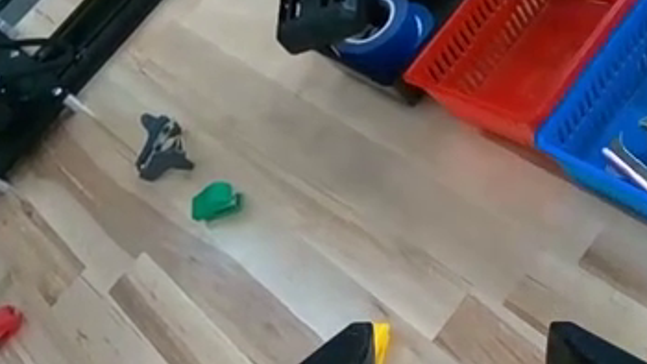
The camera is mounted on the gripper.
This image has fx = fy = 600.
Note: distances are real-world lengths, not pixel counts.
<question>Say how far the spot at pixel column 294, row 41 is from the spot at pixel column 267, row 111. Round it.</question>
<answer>16 centimeters</answer>
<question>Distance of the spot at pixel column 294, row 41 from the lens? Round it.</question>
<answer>38 centimeters</answer>
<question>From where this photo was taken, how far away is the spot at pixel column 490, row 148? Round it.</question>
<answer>41 centimeters</answer>
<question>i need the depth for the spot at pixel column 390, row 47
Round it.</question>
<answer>44 centimeters</answer>
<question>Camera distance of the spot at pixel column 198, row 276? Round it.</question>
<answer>48 centimeters</answer>
